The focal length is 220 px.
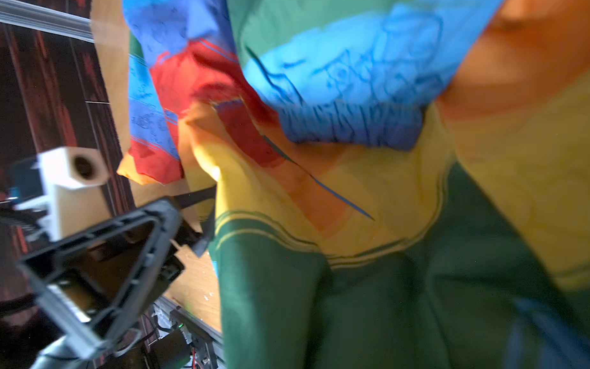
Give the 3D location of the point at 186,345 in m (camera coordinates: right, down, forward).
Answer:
(-0.206, 0.286, 0.413)

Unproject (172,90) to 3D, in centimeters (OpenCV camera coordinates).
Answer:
(-13.8, -9.9, 24.0)

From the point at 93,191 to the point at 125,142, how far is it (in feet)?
1.480

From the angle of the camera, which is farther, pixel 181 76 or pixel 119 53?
pixel 119 53

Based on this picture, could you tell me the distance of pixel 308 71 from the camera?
10.4 centimetres

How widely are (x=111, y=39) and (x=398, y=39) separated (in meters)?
0.639

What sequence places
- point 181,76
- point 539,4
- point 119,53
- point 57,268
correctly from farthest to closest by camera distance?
point 119,53
point 181,76
point 57,268
point 539,4

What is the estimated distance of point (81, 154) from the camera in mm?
181

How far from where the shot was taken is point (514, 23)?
0.226ft

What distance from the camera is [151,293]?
0.553ft

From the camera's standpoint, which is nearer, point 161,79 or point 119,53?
point 161,79

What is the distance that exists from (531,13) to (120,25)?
57.5 cm

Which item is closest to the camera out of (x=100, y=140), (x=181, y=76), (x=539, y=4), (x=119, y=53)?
(x=539, y=4)

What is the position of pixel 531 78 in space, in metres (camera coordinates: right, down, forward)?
(0.080, -0.034, 0.071)

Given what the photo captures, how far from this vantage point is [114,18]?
1.381ft

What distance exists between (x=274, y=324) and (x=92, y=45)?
3.075 ft

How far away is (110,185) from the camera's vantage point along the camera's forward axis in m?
0.624

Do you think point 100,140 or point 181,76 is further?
point 100,140

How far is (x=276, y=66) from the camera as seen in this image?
115 millimetres

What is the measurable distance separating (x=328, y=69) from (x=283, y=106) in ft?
0.128

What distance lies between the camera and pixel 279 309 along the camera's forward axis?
8.3 centimetres

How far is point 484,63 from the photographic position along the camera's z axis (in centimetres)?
7.6

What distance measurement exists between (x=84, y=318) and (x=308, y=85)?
172 mm
